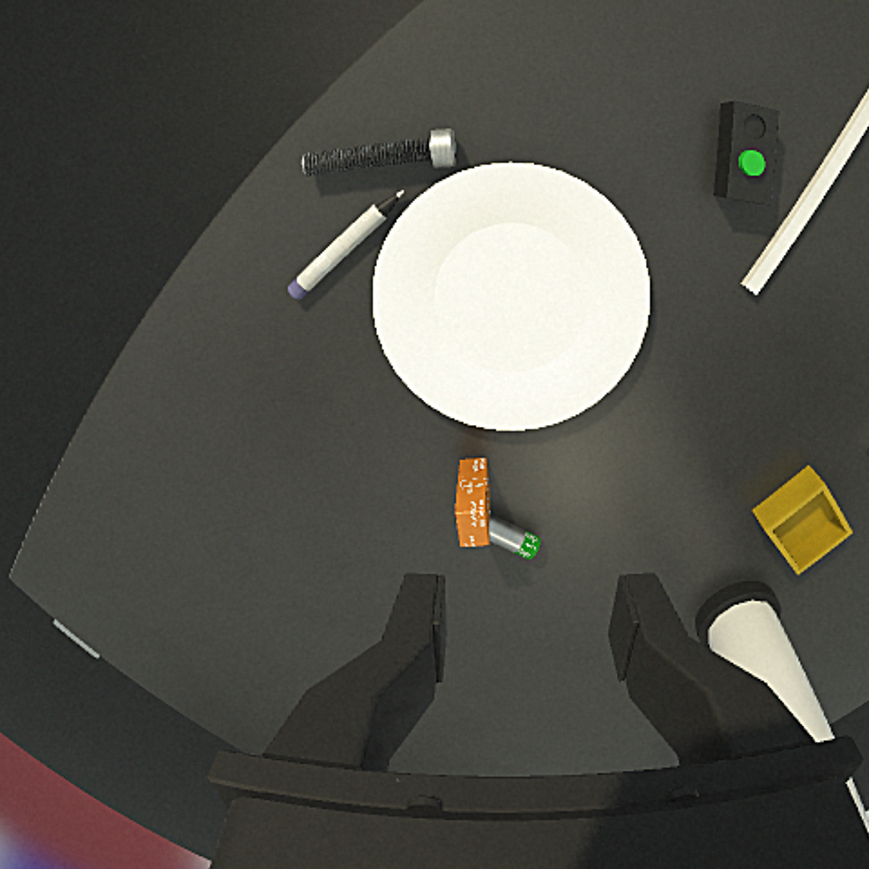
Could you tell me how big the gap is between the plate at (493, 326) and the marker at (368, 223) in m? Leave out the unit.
0.01
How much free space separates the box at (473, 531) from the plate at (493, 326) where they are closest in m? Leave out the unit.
0.03
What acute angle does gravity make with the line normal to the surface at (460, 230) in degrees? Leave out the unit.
22
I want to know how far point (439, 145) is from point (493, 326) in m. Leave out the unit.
0.13
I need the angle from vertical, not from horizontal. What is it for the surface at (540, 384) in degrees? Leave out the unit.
69
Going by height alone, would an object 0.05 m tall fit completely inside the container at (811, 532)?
nope
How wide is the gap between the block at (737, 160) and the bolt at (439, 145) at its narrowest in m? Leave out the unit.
0.17
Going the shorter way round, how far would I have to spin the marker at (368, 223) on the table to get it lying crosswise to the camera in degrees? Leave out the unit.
42
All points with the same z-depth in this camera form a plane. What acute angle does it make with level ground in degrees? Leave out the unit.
28
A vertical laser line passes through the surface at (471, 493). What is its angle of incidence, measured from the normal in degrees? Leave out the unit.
90
